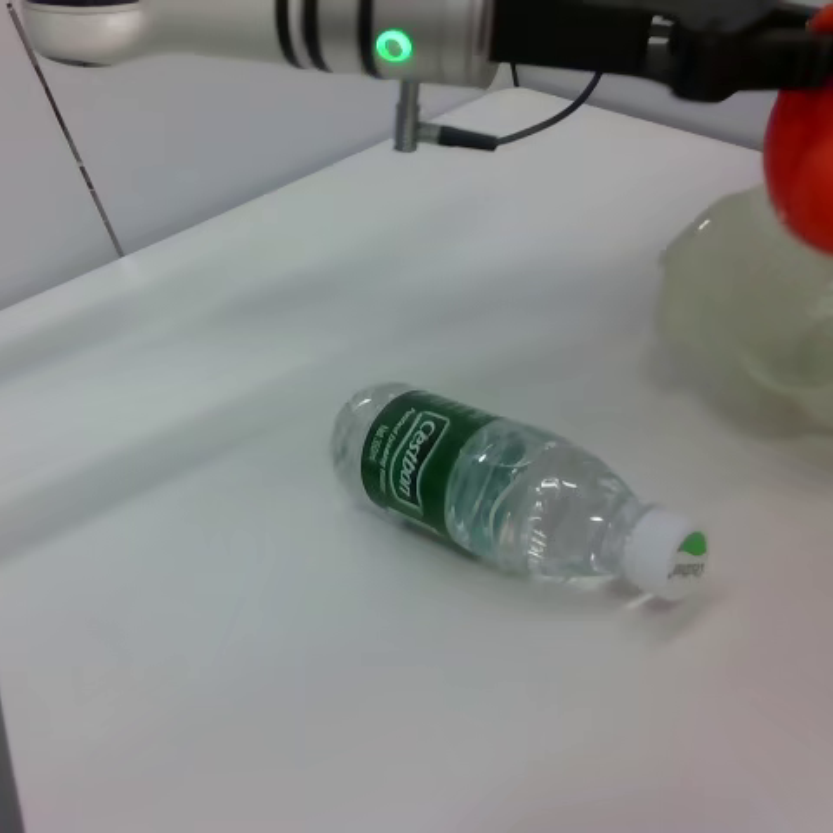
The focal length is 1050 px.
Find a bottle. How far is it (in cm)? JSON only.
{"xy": [491, 485], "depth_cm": 43.3}
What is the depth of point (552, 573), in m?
0.429
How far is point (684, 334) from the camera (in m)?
0.502
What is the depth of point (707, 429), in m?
0.503
